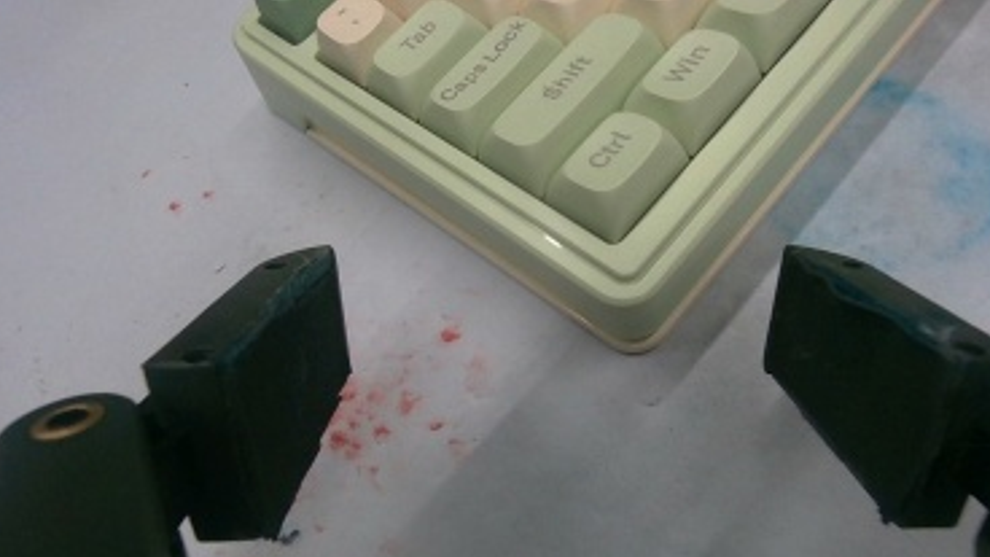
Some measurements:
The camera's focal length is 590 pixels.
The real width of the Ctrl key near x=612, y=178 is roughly one inch.
